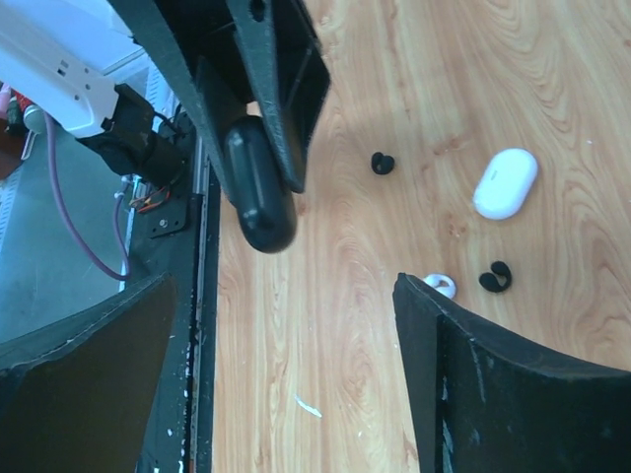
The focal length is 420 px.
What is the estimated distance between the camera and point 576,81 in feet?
1.304

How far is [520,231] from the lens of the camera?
373mm

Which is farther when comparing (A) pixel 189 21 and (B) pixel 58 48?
(B) pixel 58 48

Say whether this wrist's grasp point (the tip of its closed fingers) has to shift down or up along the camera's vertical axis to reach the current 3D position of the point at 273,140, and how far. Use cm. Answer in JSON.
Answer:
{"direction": "up", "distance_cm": 6.1}

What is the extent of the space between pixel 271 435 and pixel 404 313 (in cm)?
33.0

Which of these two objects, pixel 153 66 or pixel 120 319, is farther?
pixel 153 66

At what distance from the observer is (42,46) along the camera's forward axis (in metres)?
0.398

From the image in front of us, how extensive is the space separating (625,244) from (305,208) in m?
0.294

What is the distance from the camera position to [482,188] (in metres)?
0.378

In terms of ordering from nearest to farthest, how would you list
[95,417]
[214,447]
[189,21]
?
[95,417]
[189,21]
[214,447]

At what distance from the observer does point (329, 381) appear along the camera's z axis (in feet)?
1.313

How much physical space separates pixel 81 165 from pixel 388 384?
2.129ft

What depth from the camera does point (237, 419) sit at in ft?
1.404

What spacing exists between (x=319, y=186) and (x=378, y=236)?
0.098m

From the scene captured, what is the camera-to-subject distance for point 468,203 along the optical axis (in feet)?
1.318

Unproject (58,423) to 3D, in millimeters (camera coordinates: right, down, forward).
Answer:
(-48, 35, 77)

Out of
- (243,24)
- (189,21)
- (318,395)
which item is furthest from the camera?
(318,395)

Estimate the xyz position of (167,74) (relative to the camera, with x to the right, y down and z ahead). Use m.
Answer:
(-0.071, -0.077, 0.197)

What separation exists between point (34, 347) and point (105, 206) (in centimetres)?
63.9

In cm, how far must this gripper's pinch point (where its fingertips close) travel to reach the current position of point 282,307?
30.8

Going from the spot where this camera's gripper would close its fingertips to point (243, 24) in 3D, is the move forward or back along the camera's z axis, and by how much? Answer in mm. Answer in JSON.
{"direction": "forward", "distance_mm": 33}

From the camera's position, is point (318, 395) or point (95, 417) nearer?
point (95, 417)

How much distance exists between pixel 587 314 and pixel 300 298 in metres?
0.251

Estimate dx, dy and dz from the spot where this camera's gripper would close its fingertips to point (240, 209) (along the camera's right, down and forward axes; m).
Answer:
(-0.021, -0.029, 0.040)

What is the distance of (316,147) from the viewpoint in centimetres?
50.6

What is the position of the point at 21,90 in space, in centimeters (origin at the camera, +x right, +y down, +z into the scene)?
(-29.6, -14.7, 40.8)

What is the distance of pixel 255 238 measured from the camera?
0.623 ft
